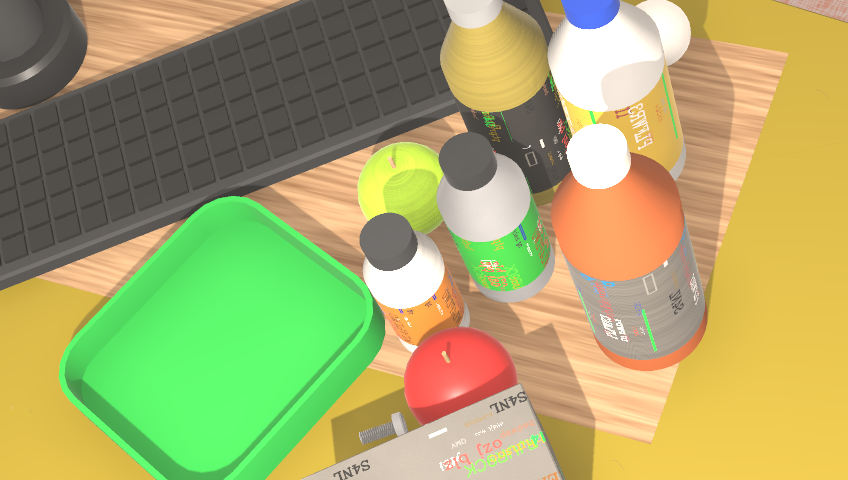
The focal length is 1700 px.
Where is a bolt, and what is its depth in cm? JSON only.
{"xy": [385, 429], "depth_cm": 98.6}
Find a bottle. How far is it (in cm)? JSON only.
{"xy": [617, 77], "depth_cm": 92.8}
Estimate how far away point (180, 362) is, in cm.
105.3
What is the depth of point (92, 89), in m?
1.163
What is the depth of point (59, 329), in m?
1.092
